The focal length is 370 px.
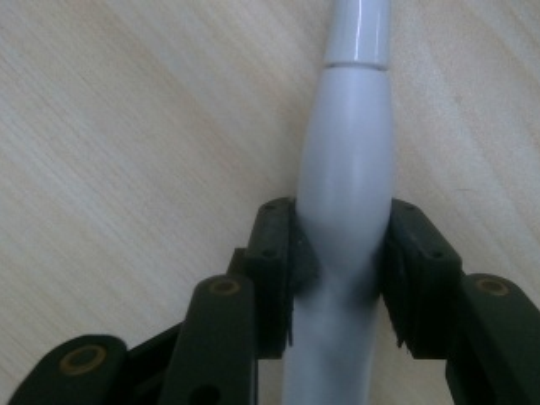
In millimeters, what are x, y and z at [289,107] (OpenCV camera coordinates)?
(6, -27, 105)

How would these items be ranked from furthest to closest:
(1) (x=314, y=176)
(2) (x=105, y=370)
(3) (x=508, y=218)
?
(3) (x=508, y=218), (1) (x=314, y=176), (2) (x=105, y=370)

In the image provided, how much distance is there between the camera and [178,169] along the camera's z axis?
0.114m

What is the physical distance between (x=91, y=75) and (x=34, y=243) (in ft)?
0.193

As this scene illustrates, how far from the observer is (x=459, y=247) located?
10.7 cm

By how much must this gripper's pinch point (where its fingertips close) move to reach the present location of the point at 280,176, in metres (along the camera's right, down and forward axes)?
(-0.015, -0.014, -0.001)

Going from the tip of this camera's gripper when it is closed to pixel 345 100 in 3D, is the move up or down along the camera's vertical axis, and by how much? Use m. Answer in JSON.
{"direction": "up", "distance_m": 0.028}

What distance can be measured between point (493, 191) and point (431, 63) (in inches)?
1.62

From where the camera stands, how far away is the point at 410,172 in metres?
0.104

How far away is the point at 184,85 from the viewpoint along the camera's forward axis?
108 millimetres

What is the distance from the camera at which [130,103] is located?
11.1 cm

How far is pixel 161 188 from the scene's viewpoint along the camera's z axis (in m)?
0.116

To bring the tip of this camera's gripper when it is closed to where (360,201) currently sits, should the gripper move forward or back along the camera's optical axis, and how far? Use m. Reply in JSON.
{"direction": "back", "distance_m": 0.033}

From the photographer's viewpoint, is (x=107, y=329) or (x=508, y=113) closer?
(x=508, y=113)

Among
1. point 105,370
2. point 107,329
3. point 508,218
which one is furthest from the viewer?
point 107,329

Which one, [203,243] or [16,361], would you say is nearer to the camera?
[203,243]

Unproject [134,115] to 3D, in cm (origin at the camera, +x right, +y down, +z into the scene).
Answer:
(-4.0, -2.6, 11.2)

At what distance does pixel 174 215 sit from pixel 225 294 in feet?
0.182

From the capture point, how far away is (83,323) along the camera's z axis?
0.132 metres

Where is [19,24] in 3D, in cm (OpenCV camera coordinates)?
(-7.1, -5.1, 11.0)

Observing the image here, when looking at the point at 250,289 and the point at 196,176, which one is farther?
the point at 196,176

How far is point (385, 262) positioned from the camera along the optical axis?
0.085 m

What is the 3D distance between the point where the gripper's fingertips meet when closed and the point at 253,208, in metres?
0.024

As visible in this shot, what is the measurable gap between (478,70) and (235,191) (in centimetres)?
7.7

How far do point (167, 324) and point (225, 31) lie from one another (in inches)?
3.73

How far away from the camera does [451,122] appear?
0.325 ft

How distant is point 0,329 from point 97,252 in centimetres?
5.0
